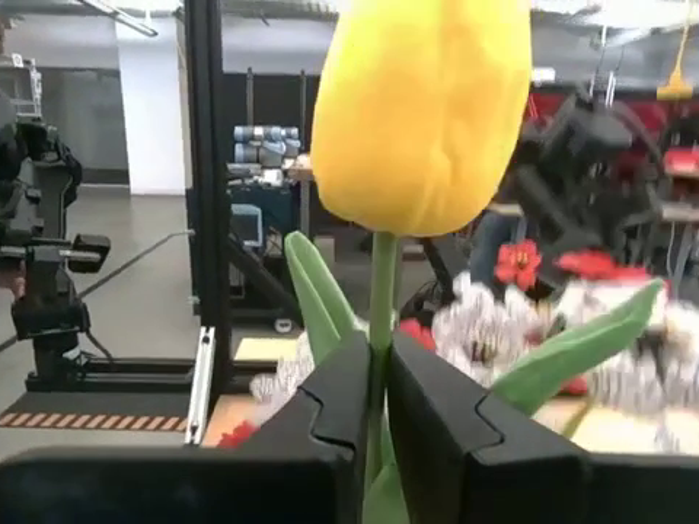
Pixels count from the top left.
1. At what distance from the camera does the yellow tulip at column 421, row 108 appear?
Approx. 0.08 m.
2. From the camera, how far is the spot at column 562, row 35?
Approx. 4.71 m.
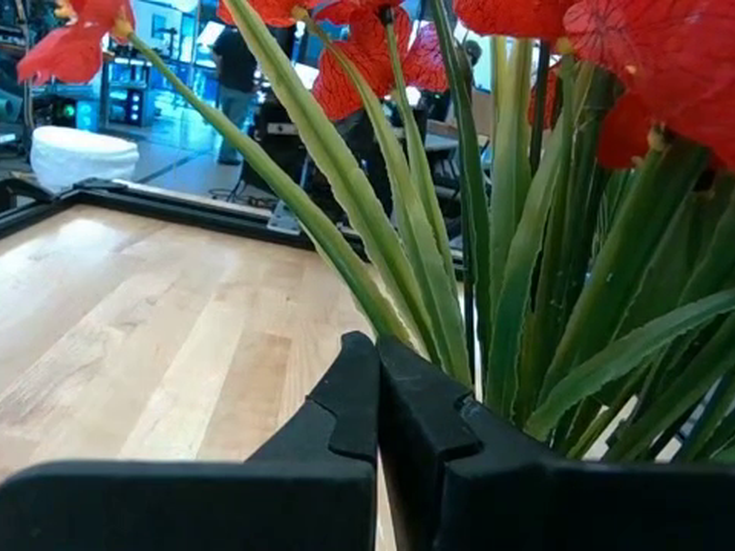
3. At what distance from the camera does the red flowers at column 692, row 77 appear?
Approx. 0.09 m.
4. From the camera, how far is the spot at column 284, row 247?
Approx. 0.78 m.
